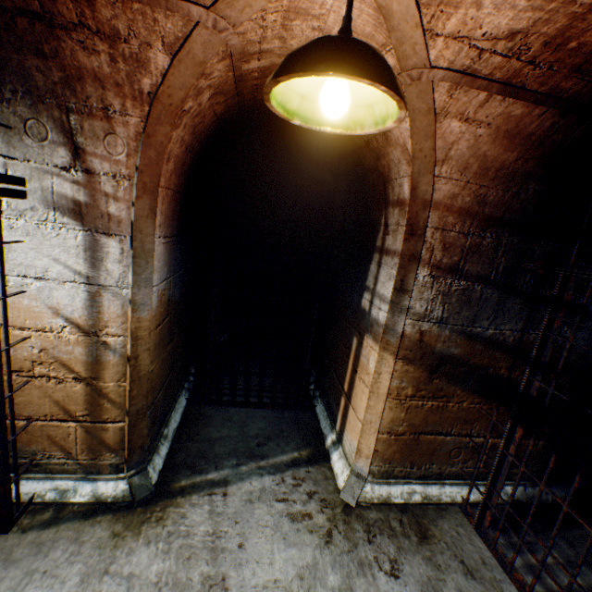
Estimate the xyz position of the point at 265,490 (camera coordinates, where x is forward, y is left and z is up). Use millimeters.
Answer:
(2453, 249, -1614)

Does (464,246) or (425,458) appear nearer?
(464,246)

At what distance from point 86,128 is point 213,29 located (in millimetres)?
864

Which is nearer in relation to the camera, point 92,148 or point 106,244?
point 92,148

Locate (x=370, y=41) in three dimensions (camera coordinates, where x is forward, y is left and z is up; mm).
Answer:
(1418, -357, 1221)

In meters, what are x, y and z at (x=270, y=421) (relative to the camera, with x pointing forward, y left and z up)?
(3.33, 0.29, -1.41)

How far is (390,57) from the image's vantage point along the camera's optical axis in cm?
145

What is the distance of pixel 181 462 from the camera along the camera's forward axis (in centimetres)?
261

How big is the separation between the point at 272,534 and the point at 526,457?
185cm

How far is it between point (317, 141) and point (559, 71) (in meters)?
1.97

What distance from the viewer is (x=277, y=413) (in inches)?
137

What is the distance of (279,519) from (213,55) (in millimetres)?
2976

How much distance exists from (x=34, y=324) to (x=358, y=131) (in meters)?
2.19

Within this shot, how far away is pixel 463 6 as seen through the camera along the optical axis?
1147 millimetres

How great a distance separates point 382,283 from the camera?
95.0 inches

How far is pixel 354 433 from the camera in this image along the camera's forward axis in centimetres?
262

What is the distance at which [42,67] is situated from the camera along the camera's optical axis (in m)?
1.44

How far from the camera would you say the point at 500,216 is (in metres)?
2.05

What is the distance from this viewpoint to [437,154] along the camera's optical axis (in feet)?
5.91

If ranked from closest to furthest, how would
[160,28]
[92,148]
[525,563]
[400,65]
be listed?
[160,28], [400,65], [92,148], [525,563]

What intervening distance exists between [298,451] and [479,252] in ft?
7.89

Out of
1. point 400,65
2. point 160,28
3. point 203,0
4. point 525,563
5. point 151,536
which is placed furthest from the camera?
point 525,563

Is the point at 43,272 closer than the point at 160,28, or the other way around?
the point at 160,28
